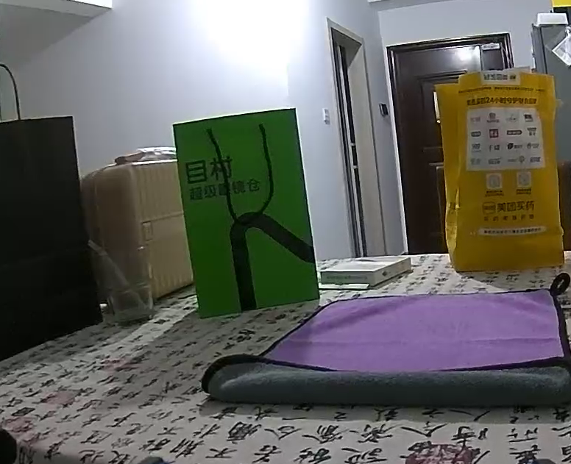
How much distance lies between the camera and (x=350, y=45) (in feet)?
14.60

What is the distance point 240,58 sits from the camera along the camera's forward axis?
11.008 feet

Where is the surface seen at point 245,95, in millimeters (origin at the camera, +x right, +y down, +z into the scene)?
(-261, -857, 3365)

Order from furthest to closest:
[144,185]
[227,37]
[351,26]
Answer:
1. [351,26]
2. [227,37]
3. [144,185]

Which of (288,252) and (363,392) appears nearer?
(363,392)

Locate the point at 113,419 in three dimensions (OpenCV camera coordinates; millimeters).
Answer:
(-147, 150, 424)

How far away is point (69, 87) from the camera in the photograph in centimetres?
392.7

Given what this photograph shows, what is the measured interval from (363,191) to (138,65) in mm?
2056

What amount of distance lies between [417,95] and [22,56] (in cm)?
354.8

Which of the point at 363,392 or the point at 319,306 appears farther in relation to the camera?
the point at 319,306

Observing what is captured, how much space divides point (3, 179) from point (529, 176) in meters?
0.76

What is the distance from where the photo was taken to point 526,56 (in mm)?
4484

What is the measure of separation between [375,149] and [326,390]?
177.62 inches

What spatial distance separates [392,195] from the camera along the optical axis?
4925 mm

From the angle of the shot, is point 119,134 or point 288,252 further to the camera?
point 119,134

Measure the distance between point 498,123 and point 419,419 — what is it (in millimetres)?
547

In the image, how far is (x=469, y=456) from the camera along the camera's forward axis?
0.29 meters

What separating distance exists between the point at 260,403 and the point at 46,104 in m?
4.26

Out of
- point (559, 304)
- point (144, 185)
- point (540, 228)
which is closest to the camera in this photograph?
point (559, 304)

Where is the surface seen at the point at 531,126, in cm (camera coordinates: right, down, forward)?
(35.9, -17.1, 75.3)

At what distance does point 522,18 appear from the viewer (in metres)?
4.44

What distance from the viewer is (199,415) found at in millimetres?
408

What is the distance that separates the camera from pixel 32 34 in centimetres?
375.9
